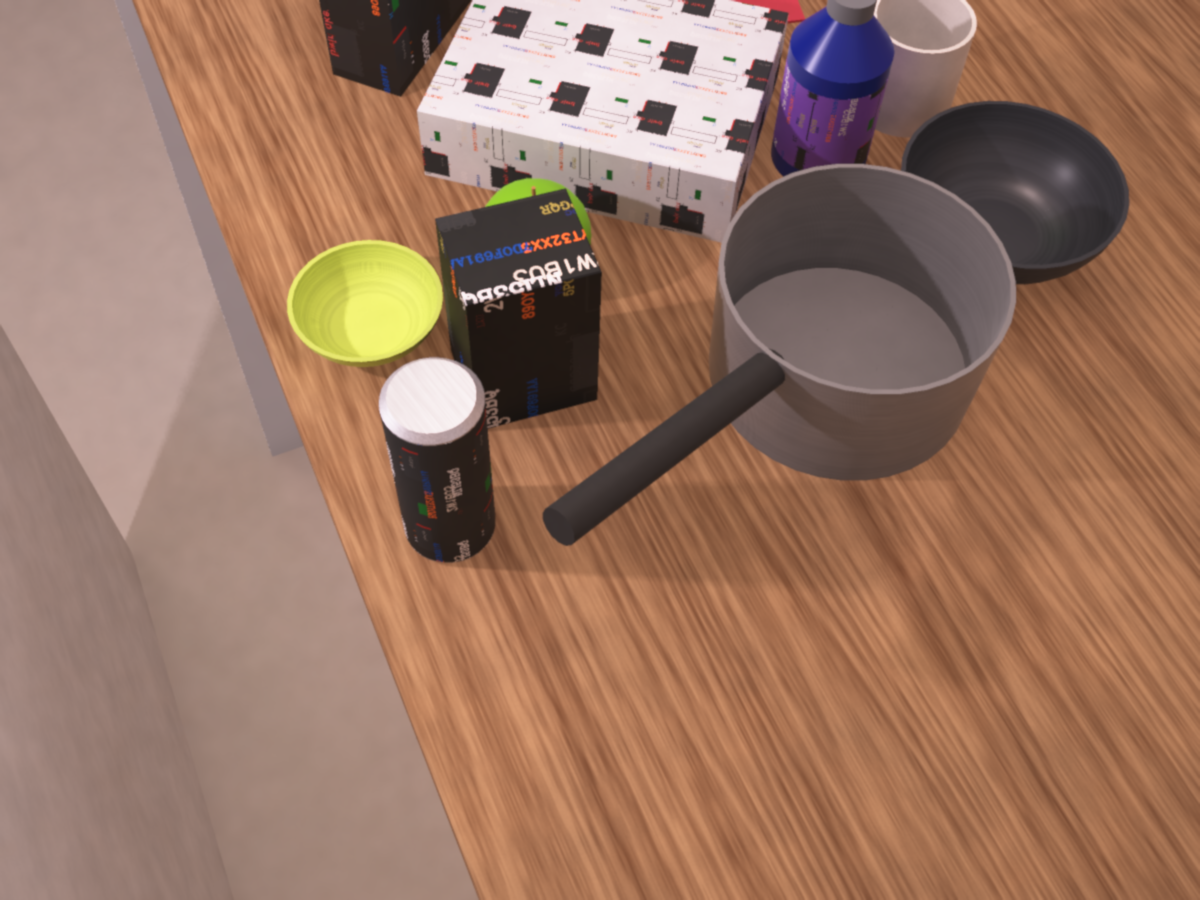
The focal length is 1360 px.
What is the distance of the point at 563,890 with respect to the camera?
68.2 cm

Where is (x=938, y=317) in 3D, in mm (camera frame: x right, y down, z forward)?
(219, -86, 877)

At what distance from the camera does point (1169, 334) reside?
0.879 metres

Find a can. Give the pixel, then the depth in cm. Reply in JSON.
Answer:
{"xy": [440, 457], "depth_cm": 67.9}

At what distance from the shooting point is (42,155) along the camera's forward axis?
216.4 cm

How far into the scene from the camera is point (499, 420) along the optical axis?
824 millimetres

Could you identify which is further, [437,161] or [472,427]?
[437,161]

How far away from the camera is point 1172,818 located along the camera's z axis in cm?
70.9

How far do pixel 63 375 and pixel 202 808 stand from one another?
2.324 ft

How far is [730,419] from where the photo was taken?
28.47 inches

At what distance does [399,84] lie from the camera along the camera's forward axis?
38.13 inches

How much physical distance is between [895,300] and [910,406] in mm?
157

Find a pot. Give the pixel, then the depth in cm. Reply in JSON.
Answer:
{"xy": [836, 315], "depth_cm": 87.6}

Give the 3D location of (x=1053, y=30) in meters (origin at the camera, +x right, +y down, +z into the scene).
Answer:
(0.345, -0.319, 1.032)

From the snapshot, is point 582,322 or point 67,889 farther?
point 67,889

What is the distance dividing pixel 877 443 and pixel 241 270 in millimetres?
426

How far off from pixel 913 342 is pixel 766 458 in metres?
0.131

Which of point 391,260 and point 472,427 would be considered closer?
point 472,427

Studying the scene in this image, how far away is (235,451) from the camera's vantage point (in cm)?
187.6
